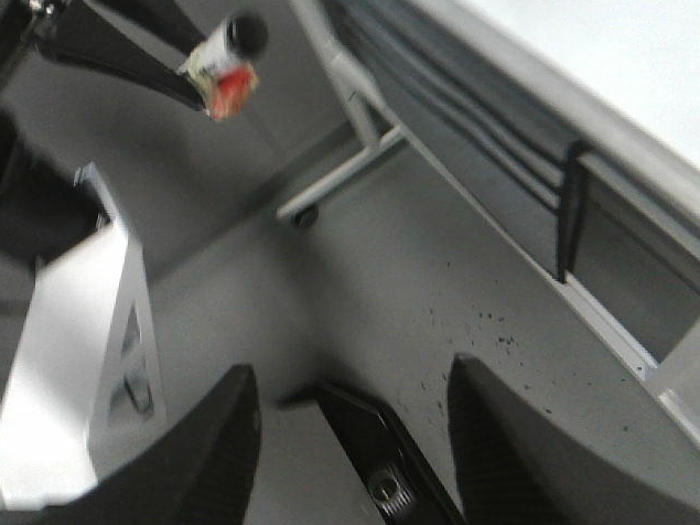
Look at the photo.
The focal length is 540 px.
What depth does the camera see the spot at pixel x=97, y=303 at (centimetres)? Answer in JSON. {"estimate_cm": 49.4}
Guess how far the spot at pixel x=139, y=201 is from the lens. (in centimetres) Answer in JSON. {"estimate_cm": 112.8}
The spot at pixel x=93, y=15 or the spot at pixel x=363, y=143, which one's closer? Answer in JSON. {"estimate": "spot at pixel x=93, y=15"}
